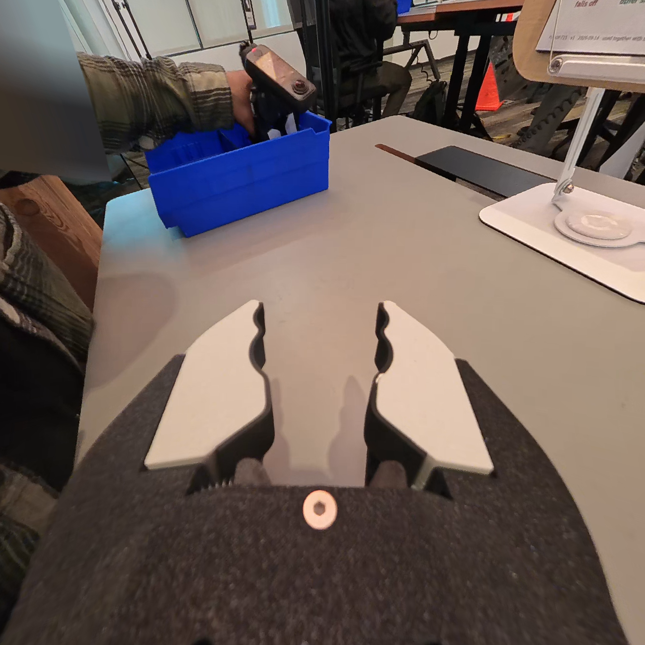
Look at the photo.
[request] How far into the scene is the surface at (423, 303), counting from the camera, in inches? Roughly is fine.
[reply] around 12 in
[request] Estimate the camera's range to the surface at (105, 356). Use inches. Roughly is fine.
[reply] around 12 in
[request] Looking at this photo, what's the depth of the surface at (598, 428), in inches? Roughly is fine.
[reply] around 8 in
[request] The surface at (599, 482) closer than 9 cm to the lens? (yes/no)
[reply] no
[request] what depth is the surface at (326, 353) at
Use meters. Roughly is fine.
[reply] around 0.27 m
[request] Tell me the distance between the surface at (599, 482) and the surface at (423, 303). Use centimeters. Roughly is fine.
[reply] around 19 cm
